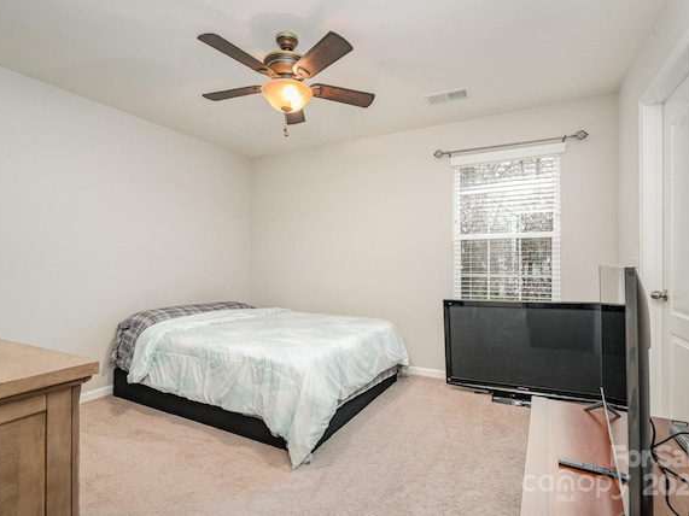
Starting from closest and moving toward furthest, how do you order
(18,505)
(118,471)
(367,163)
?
(18,505) < (118,471) < (367,163)

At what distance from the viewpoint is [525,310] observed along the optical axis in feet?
9.65

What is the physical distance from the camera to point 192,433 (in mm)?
2644

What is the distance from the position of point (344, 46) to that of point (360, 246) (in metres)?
2.55

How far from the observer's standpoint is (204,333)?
3000 mm

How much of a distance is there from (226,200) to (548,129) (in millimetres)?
3663

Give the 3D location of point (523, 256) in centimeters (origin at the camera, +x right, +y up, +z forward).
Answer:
(169, 2, 353)

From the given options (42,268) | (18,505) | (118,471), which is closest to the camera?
(18,505)

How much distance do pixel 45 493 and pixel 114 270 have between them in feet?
9.94

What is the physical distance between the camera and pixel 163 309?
11.9 feet

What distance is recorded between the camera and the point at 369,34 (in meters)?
2.37

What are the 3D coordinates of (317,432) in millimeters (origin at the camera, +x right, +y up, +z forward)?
(-159, -1049, 2256)

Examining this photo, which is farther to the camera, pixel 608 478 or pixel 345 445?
pixel 345 445

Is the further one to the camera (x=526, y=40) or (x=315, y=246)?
(x=315, y=246)

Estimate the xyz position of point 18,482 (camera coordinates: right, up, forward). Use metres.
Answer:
(-0.74, -0.51, 0.86)

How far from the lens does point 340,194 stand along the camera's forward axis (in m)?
4.45

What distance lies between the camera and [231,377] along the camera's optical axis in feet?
8.41

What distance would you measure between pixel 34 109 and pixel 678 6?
4325 mm

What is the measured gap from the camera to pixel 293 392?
7.57 ft

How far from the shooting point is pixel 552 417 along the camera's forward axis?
1.54 m

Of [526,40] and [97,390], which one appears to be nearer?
[526,40]

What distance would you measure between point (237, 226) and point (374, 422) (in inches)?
124

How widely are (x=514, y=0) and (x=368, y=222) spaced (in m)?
2.50
